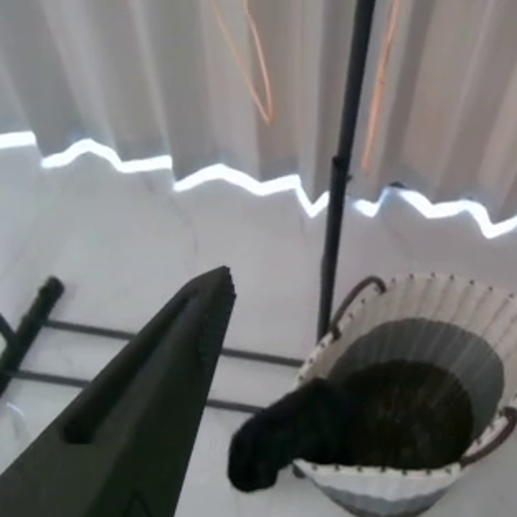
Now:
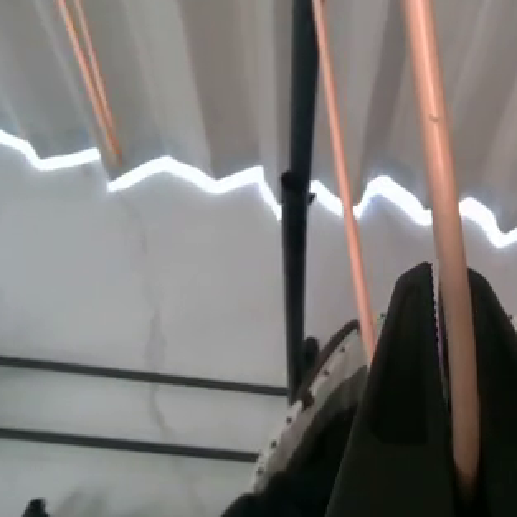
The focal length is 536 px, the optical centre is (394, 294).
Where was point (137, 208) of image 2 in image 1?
[190, 215]
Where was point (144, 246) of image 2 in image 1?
[195, 245]
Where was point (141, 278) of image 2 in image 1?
[192, 269]
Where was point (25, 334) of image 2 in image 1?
[99, 309]
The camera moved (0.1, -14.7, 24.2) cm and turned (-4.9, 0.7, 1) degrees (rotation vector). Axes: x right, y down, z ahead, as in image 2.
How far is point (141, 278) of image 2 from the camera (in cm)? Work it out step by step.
Match in image 1: (192, 269)
Lens distortion: small
Corrected for the turn = (192, 269) rotated by (4.9, -0.7, -1) degrees = (182, 226)
Disparity in y = 226 - 278 = -52 px
Pixels from centre = 226 - 294 = -68 px
Depth = (focal length * move down - pixels from centre * move ahead) / disparity = (536 * (-14.7) - (-68) * 24.2) / (-52) = (-7879.2 - (-1645.6)) / (-52) = -6233.6 / (-52) = 119.9 cm
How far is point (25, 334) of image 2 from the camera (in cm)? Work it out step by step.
Match in image 1: (99, 309)
Lens distortion: too large to triangulate
Estimated depth ≈ 109.6 cm
